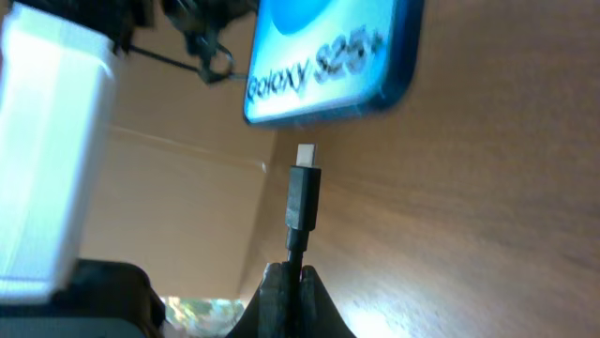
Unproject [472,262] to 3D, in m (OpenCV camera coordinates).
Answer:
(0.178, 0.096, 0.306)

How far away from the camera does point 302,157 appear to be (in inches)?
3.82

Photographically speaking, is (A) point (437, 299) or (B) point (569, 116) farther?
(A) point (437, 299)

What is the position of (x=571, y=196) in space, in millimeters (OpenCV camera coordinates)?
(226, 24, 248)

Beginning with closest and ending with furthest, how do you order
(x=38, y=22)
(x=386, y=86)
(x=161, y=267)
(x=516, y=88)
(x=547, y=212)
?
(x=386, y=86)
(x=38, y=22)
(x=547, y=212)
(x=516, y=88)
(x=161, y=267)

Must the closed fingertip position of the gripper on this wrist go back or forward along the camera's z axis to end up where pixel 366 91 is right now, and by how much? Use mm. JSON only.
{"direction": "back", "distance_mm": 32}

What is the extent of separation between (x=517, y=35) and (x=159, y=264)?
85.7cm

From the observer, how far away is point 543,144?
27.5cm

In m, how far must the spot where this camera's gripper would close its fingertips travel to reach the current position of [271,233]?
0.681

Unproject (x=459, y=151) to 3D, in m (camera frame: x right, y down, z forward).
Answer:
(0.187, -0.019, 0.348)

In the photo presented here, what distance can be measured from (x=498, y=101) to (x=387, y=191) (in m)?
0.176

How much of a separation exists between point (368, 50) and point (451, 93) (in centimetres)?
36.6

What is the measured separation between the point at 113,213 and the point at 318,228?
0.515 m

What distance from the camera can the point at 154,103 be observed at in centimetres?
74.8

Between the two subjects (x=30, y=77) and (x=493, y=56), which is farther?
(x=493, y=56)

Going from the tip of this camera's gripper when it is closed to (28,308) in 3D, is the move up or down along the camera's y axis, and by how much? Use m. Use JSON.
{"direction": "down", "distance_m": 0.055}

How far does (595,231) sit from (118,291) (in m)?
0.377

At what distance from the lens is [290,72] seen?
8.8 centimetres

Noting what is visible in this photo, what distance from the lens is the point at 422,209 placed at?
376mm

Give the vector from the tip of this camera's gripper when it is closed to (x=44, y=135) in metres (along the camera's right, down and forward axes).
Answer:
(-0.158, -0.055, 0.094)

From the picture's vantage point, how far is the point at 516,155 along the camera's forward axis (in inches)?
11.56

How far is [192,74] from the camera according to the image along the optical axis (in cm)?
77.6

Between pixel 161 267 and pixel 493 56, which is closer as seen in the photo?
pixel 493 56

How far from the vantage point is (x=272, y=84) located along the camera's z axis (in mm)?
95

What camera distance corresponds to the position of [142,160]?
75.1 cm

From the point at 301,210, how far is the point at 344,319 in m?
0.429

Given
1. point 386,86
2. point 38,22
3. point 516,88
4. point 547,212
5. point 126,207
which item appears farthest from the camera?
point 126,207
